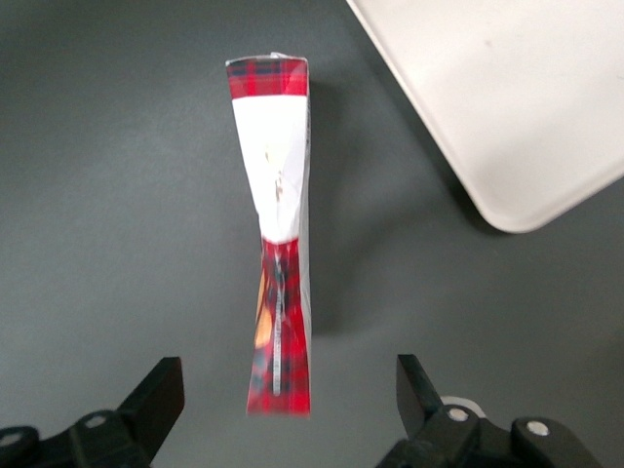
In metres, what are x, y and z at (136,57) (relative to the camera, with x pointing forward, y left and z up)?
(0.283, 0.134, 0.137)

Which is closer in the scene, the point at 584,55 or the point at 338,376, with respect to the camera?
the point at 584,55

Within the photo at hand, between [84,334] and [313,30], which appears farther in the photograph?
[84,334]

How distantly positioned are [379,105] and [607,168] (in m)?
0.180

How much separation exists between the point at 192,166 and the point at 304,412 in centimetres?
20.1

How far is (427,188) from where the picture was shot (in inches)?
11.71

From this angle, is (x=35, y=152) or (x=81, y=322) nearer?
(x=35, y=152)

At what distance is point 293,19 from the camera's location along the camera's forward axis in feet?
0.895

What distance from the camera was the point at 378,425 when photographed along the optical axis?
0.351 metres

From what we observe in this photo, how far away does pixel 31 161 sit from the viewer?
0.305 metres

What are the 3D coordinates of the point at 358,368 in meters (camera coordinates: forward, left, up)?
(0.337, -0.039, -0.115)

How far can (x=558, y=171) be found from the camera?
0.288 meters

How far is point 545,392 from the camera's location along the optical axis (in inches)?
13.22

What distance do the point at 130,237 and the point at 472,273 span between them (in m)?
0.287

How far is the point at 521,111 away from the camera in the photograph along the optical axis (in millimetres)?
278

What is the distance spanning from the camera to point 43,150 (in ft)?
0.993

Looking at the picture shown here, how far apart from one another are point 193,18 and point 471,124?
0.220 m

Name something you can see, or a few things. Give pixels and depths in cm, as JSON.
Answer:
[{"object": "red cookie box", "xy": [278, 245], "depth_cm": 19.8}]
